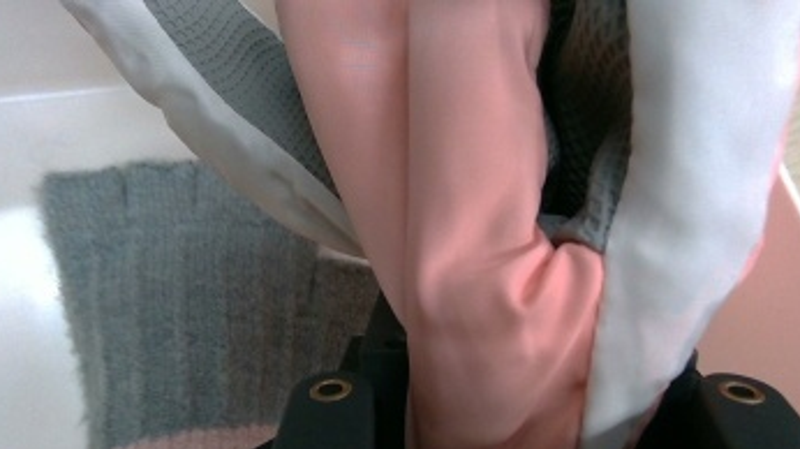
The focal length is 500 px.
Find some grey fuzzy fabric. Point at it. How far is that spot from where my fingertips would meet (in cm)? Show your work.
Where the fingertips would meet: at (505, 306), depth ≈ 11.2 cm
Grey fuzzy fabric: at (216, 308), depth ≈ 19.4 cm
Forward = object depth − fingertip depth = 19.4 − 11.2 = 8.2 cm
Right of the fingertips ≈ -10.4 cm
Down from the fingertips ≈ 0.6 cm
Distance = √(forward² + right² + down²) = √(8.2² + (-10.4)² + 0.6²) = 13.3 cm
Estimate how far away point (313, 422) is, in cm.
6.4
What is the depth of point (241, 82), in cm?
7.9
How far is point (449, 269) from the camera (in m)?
0.063
